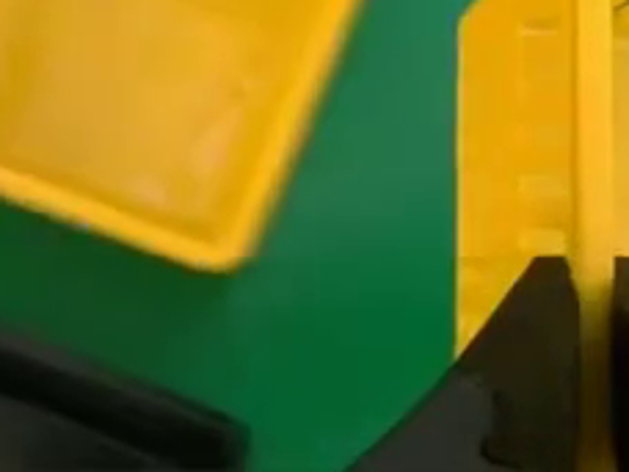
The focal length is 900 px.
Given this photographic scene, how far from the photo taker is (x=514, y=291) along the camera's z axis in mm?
92

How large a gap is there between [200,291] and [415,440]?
20.6 cm

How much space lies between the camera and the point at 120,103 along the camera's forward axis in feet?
0.87

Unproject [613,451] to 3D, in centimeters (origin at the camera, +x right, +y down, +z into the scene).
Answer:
(3.1, 2.2, 9.0)

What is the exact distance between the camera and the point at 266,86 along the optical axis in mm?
270

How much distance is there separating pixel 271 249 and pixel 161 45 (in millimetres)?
68

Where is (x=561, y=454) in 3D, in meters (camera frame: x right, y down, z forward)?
(0.017, 0.015, 0.061)

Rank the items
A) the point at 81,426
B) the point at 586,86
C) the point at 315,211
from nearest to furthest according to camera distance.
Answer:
the point at 586,86 < the point at 81,426 < the point at 315,211

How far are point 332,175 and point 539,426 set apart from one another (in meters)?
0.21

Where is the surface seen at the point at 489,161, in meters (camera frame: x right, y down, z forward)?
(0.027, -0.011, 0.135)

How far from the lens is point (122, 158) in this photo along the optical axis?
26.3 centimetres

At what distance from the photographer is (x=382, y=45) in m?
0.28

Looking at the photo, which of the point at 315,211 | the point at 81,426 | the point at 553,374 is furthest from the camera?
the point at 315,211

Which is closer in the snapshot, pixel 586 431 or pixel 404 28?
pixel 586 431

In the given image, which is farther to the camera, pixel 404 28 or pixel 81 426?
pixel 404 28

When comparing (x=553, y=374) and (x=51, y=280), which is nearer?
(x=553, y=374)

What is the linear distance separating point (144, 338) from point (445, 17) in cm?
13.5

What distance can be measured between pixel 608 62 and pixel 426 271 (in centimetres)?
18.2

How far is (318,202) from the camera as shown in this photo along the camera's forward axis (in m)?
0.27

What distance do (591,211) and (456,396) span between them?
1.28 inches

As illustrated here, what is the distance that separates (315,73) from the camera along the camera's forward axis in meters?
0.22

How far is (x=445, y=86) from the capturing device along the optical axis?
0.28 m

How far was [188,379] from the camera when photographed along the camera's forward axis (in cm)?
26.3
